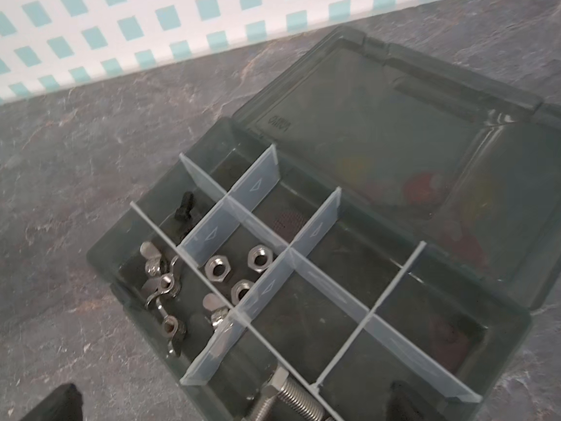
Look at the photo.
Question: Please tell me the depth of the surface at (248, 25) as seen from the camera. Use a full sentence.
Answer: The scene depth at the surface at (248, 25) is 49.0 cm.

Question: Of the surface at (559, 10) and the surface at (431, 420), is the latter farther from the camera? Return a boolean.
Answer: false

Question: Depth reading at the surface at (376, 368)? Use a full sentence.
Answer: The depth of the surface at (376, 368) is 26.7 cm.

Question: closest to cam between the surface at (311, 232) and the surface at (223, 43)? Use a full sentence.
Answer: Out of the surface at (311, 232) and the surface at (223, 43), closest to the camera is the surface at (311, 232).

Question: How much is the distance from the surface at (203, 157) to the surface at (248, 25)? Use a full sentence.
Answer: The Euclidean distance from the surface at (203, 157) to the surface at (248, 25) measures 25.1 cm.

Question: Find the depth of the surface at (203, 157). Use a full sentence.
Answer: From the viewpoint of this photo, the surface at (203, 157) is 34.5 cm away.

